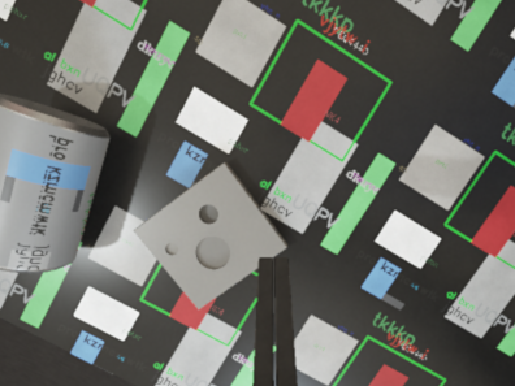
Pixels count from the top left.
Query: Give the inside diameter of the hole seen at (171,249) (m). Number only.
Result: 0.01
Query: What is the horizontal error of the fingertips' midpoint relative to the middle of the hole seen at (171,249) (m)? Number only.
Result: 0.09
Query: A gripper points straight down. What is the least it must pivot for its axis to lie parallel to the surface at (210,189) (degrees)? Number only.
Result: 90
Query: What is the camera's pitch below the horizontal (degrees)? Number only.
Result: 83
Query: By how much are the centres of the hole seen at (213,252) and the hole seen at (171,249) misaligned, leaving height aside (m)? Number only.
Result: 0.03
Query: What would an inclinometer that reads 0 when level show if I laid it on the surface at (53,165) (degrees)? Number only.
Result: 40
